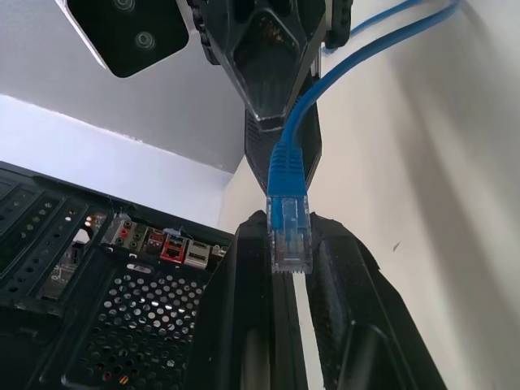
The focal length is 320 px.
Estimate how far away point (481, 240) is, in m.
0.144
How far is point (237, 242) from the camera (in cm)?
7.6
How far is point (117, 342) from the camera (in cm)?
24.1
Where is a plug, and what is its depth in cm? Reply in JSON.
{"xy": [288, 203], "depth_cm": 8.8}
